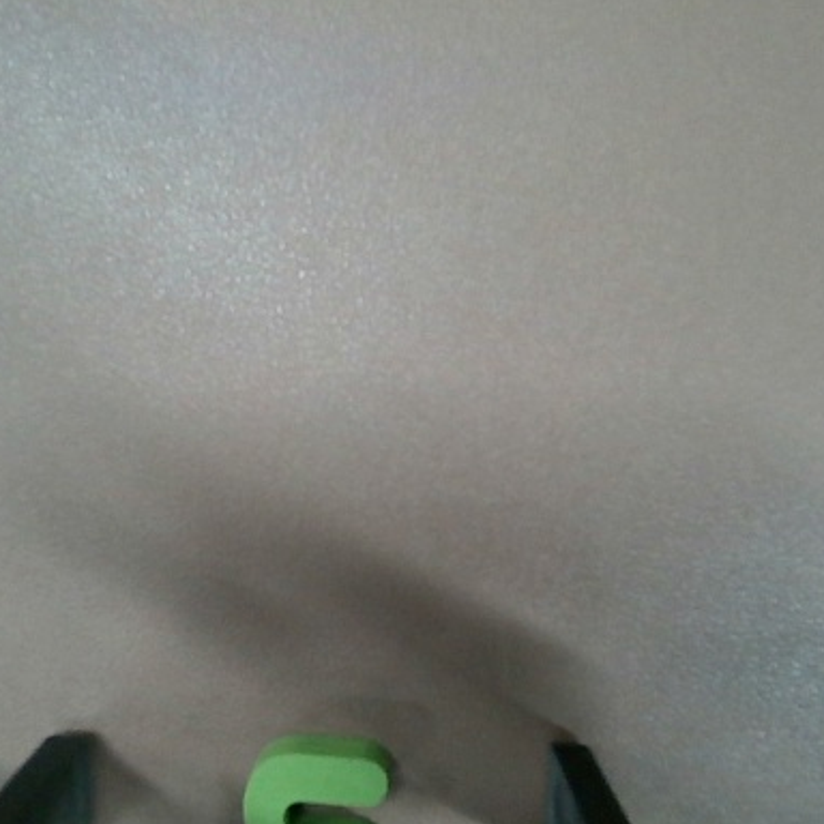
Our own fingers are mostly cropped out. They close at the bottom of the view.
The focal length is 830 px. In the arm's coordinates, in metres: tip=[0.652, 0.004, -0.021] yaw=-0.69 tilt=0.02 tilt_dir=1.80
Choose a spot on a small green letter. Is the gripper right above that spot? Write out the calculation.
Small green letter: at (303, 773)
Where the gripper would land: (317, 787)
Offset right in the image ≈ 0.001 m
Offset up in the image ≈ 0.013 m
Image right, in the arm's axes = (cos(yaw), sin(yaw)) = (cos(-0.69), sin(-0.69)) = (0.771, -0.637)
Image up, in the arm's axes = (-sin(yaw), cos(yaw)) = (0.637, 0.771)
Move = offset right × image right + offset up × image up = 0.001 × (0.771, -0.637) + 0.013 × (0.637, 0.771) = (0.009, 0.009) m
New position = tip + move = (0.652, 0.004) + (0.009, 0.009) = (0.661, 0.013) m
Distance to move = √(0.009² + 0.009²) = 0.013 m
Lined up (within 0.02 m)? 0.013 < 0.02, so yes
